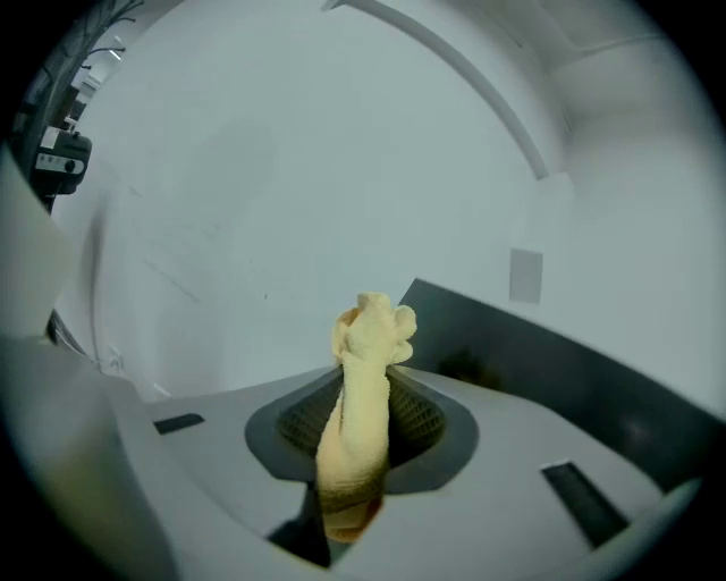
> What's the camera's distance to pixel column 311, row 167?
14.6 in
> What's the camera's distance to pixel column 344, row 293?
18.1 in
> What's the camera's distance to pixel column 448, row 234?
20.2 in
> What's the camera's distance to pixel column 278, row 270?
15.9 in
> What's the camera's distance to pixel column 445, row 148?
17.5 in
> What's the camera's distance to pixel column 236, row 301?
15.2 in
